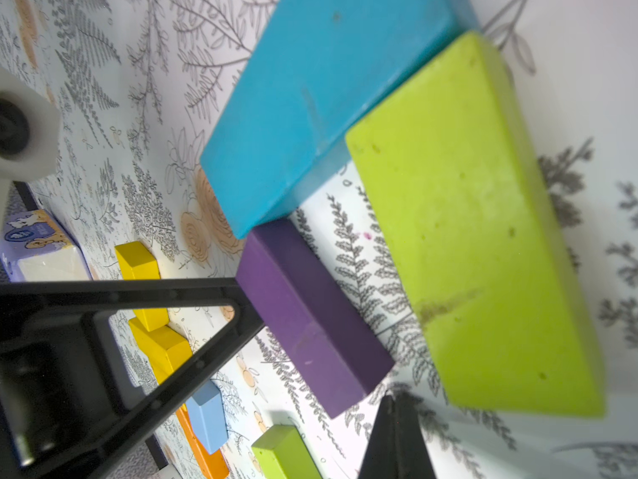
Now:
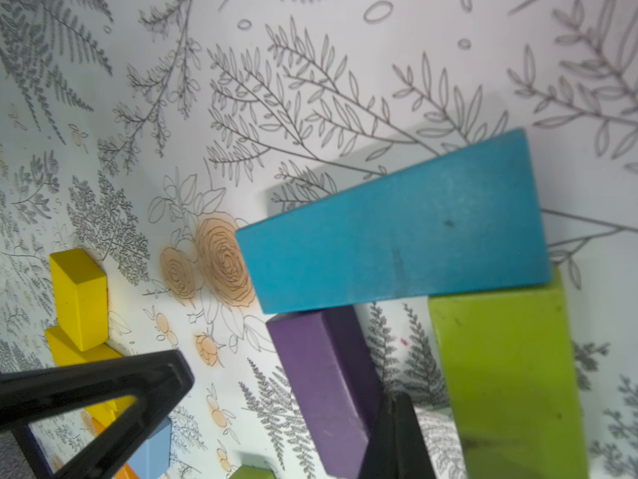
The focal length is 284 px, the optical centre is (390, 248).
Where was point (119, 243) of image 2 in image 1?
[157, 224]
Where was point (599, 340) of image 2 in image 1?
[576, 140]
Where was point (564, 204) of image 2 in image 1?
out of view
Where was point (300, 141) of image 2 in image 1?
[240, 43]
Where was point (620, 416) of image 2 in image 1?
[631, 250]
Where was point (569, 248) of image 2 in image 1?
[508, 18]
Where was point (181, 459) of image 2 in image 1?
[234, 428]
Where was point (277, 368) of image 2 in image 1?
hidden
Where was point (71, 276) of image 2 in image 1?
[128, 261]
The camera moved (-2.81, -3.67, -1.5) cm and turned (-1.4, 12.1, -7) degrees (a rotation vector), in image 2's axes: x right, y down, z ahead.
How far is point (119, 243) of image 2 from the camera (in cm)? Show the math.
In image 1: (157, 224)
Lens distortion: small
Corrected for the turn = (157, 224) rotated by (1.4, -12.1, 7) degrees = (39, 171)
Parallax in x = 39 - 119 = -80 px
Pixels from centre = 39 - 390 = -351 px
Depth = (focal length * move right - pixels from centre * move ahead) / parallax = (284 * (-2.81) - (-351) * (-1.5)) / (-80) = (-798.04 - 526.5) / (-80) = -1324.54 / (-80) = 16.6 cm
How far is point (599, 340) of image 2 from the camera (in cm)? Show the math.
In image 1: (576, 140)
Lens distortion: small, but non-square pixels can throw off triangulation
Depth ~ 7.0 cm
